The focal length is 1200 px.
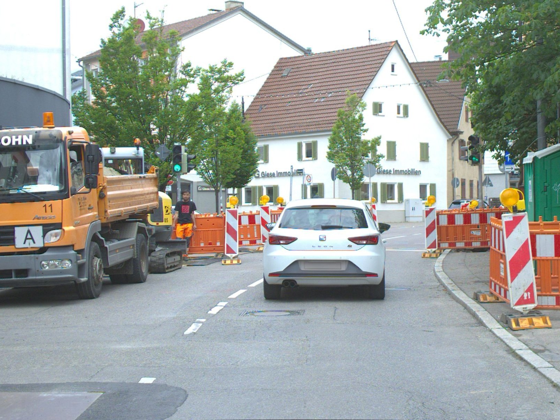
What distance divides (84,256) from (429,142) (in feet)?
190

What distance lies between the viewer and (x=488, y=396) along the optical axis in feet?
30.0

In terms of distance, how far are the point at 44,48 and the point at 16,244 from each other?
25.3 m

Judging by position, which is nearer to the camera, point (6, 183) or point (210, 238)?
point (6, 183)

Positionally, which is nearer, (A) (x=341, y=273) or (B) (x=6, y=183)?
(A) (x=341, y=273)

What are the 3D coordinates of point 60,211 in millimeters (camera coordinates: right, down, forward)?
(-3053, 16, 16759)

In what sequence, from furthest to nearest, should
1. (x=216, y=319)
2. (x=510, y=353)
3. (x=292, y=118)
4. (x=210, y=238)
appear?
1. (x=292, y=118)
2. (x=210, y=238)
3. (x=216, y=319)
4. (x=510, y=353)

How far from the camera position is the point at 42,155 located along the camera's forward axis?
60.1 ft

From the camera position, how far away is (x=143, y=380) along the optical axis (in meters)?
9.81

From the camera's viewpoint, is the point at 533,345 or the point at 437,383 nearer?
the point at 437,383

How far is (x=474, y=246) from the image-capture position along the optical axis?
29.9 meters

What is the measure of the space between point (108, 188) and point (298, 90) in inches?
2290

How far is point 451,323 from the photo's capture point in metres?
14.2

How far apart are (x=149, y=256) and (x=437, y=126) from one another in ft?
179

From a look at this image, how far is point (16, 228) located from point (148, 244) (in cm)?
442

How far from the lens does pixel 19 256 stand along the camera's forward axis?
17.0 meters

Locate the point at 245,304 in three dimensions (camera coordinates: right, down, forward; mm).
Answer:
(-474, 1288, 16424)

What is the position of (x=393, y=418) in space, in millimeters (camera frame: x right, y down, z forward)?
(777, 1413, 8178)

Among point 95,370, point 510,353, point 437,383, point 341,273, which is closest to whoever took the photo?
point 437,383

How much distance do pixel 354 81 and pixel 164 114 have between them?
3031 centimetres

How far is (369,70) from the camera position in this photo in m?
72.2

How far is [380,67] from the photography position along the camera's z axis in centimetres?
7164

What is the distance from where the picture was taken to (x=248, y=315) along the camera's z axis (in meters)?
15.1
